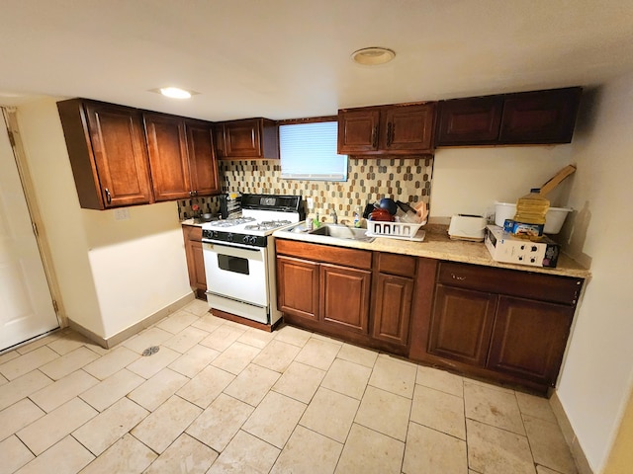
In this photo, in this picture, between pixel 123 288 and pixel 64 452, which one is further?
pixel 123 288

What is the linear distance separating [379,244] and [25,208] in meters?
2.97

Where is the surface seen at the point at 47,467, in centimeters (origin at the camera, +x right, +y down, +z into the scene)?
(-140, 120, 142)

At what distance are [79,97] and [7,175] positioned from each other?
3.45ft

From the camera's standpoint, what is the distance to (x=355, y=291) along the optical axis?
2236mm

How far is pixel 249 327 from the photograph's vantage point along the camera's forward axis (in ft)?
8.75

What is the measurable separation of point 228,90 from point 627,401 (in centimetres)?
257

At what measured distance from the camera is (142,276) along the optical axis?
260cm

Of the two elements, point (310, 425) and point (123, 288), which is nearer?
point (310, 425)

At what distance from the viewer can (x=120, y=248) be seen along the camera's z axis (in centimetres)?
239

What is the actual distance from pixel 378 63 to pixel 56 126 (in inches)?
91.1

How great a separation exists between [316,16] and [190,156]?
7.24ft

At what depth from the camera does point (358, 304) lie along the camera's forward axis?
2.25 m

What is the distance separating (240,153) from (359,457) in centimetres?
271

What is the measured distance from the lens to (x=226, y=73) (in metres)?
1.45

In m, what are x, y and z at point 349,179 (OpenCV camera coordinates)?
(0.33, -0.57, 2.68)

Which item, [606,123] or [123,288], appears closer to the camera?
[606,123]

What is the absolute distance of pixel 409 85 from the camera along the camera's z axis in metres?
1.65

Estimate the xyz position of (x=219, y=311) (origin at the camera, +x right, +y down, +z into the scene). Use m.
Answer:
(-1.01, 0.78, 2.83)

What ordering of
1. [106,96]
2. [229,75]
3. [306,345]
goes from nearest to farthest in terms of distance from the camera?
[229,75]
[106,96]
[306,345]

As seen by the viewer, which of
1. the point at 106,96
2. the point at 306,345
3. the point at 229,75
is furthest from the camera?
the point at 306,345

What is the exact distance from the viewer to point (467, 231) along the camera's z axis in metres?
2.10

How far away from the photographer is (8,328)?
2.31m
